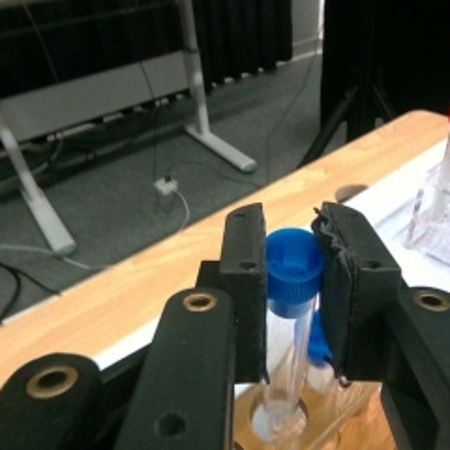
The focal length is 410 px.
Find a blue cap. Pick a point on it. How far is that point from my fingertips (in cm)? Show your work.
Where the fingertips would meet: at (287, 252), depth ~ 11.4 cm
Blue cap: at (295, 263), depth ~ 9.2 cm
Forward = object depth - fingertip depth = 9.2 - 11.4 = -2.2 cm
Right of the fingertips ~ 0.0 cm
Down from the fingertips ~ 0.1 cm
Total distance = sqrt(forward**2 + right**2 + down**2) = sqrt((-2.2)**2 + 0.0**2 + 0.1**2) = 2.2 cm
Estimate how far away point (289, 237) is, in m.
0.092
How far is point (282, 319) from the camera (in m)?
0.095
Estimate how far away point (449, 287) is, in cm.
31.6
